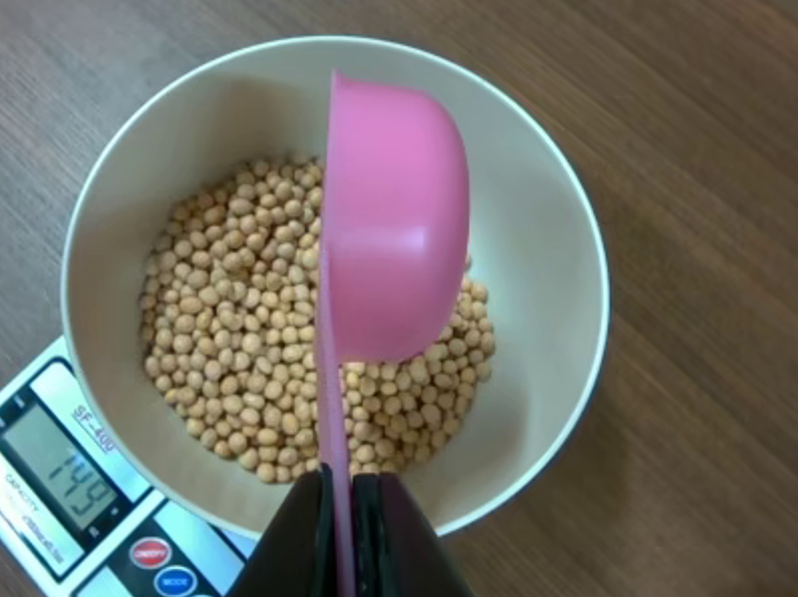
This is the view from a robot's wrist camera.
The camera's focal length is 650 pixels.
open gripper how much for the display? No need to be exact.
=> ~2 cm.
